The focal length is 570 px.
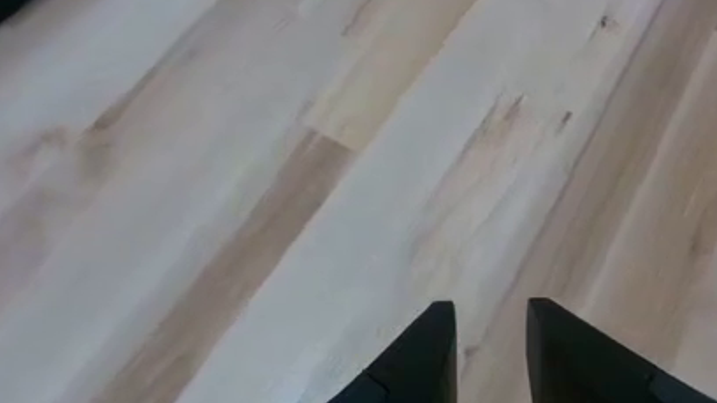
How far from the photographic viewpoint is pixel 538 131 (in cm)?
29.1

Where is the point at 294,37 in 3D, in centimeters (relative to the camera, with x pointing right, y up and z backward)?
(-3.5, 9.4, -33.8)

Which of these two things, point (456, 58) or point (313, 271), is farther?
point (456, 58)

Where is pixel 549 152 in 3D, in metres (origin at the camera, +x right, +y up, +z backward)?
(0.098, 0.025, -0.284)

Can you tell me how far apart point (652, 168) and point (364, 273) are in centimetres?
15.5

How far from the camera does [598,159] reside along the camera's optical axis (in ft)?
0.915

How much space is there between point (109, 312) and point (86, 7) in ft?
0.642

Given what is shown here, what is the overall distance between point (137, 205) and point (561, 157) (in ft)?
0.696

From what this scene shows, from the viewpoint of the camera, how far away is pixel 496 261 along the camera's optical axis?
259mm

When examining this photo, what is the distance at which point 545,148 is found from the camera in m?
0.285

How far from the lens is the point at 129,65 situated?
0.339 m

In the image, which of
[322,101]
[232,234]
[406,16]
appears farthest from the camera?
[406,16]

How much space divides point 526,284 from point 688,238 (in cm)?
8.3

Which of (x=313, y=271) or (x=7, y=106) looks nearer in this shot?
(x=313, y=271)

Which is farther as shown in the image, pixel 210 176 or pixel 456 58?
pixel 456 58

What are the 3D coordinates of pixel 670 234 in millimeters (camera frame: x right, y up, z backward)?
(150, -16, -255)

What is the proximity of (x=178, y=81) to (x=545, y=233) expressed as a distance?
214mm

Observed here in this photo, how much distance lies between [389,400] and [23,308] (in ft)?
0.854

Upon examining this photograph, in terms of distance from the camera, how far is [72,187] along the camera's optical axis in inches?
11.96

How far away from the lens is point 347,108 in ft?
1.018

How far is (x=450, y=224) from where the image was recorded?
0.889 ft

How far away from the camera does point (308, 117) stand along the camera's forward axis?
0.310 metres

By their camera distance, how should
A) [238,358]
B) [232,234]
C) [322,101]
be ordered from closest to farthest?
1. [238,358]
2. [232,234]
3. [322,101]
